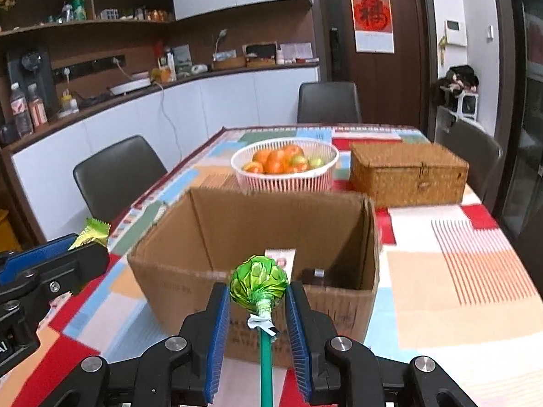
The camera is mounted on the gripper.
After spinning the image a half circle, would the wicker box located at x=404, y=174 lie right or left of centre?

left

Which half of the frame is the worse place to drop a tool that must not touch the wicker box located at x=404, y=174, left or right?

right

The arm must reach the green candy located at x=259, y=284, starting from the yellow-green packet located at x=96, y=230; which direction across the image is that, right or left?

right

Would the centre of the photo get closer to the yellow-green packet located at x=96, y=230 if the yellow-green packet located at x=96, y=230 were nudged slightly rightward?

yes

